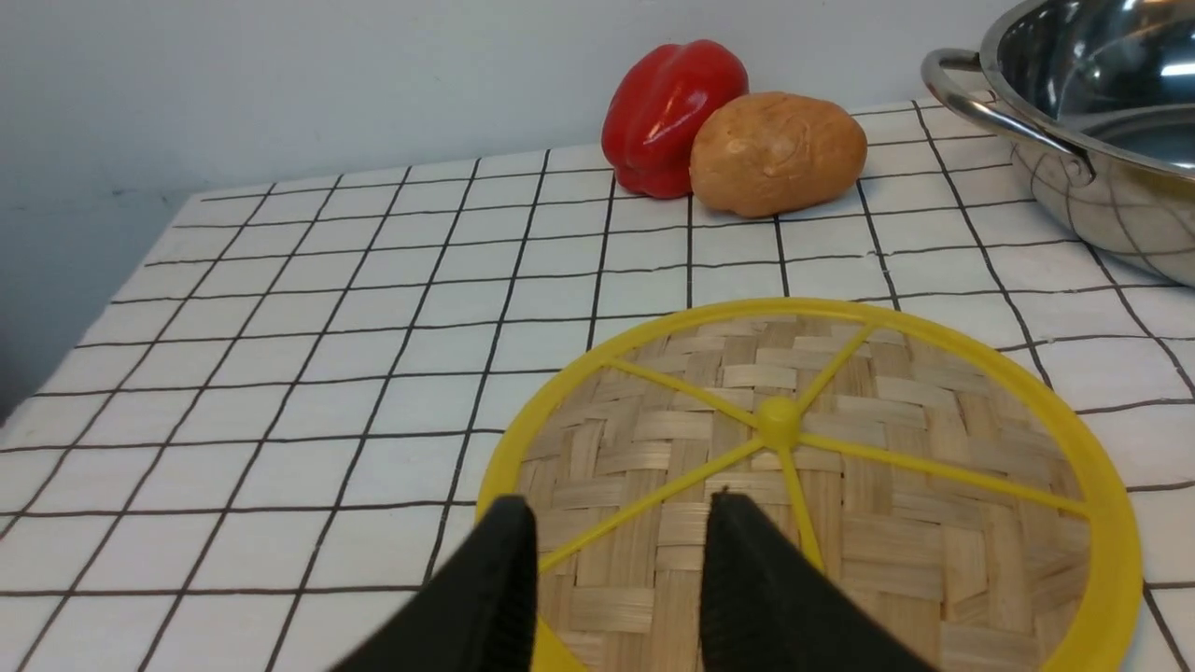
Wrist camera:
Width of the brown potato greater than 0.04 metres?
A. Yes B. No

A

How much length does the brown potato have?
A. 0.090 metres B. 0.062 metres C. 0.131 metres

A

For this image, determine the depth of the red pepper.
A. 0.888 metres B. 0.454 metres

B

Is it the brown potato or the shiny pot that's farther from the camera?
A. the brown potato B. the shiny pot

A

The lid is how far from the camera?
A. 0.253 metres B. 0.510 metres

A

